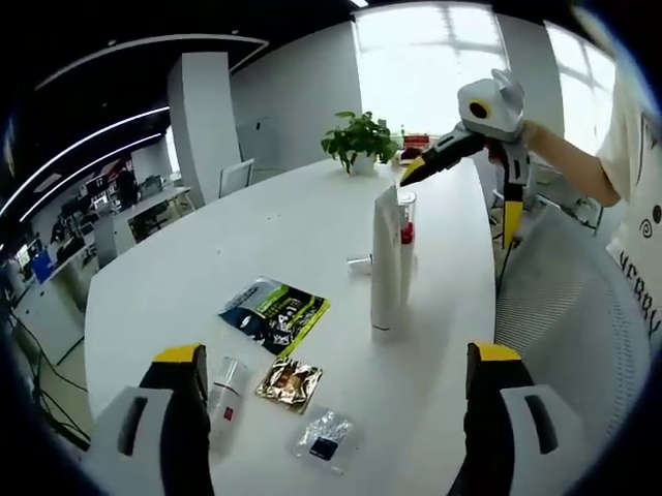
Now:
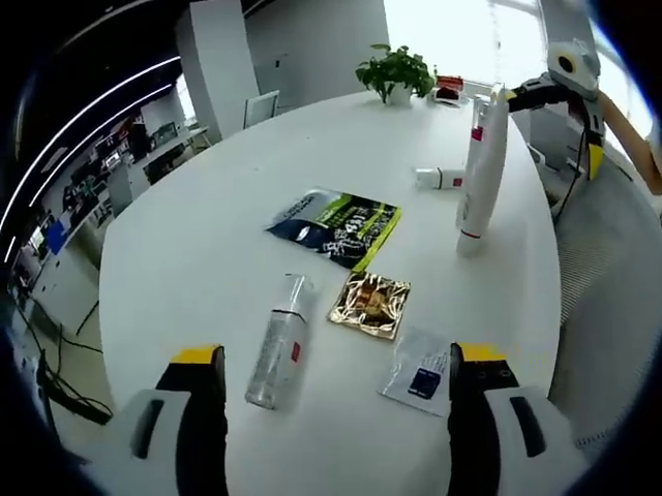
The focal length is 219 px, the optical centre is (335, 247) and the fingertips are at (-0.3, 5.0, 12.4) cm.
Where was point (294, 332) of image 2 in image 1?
[227, 400]
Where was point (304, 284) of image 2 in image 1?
[238, 366]
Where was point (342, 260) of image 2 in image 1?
[272, 347]
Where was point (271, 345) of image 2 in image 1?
[211, 407]
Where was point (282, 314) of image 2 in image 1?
[220, 387]
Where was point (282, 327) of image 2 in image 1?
[219, 396]
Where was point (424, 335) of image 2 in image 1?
[328, 412]
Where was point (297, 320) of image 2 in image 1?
[230, 393]
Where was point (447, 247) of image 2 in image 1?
[364, 336]
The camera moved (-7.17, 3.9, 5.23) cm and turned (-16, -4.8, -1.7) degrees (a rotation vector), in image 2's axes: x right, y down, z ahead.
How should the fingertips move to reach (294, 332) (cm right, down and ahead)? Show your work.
Match in image 1: (227, 400)
Lens distortion: too large to triangulate
Depth by eye ≈ 16.6 cm
Right of the camera ≈ -3.4 cm
Down from the camera ≈ 6.9 cm
From the fingertips = (right, down, depth) - fingertips = (-3.4, 6.9, 16.6) - (-0.3, 5.0, 12.4) = (-3.1, 1.9, 4.2) cm
Is that point where the fingertips would close? no
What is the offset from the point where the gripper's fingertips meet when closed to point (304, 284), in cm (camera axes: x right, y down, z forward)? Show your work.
Match in image 1: (238, 366)
Lens distortion: too large to triangulate
Depth by eye ≈ 19.9 cm
Right of the camera ≈ -2.9 cm
Down from the camera ≈ 3.5 cm
From the fingertips = (right, down, depth) - fingertips = (-2.9, 3.5, 19.9) - (-0.3, 5.0, 12.4) = (-2.6, -1.5, 7.5) cm
Is that point where the fingertips would close? no
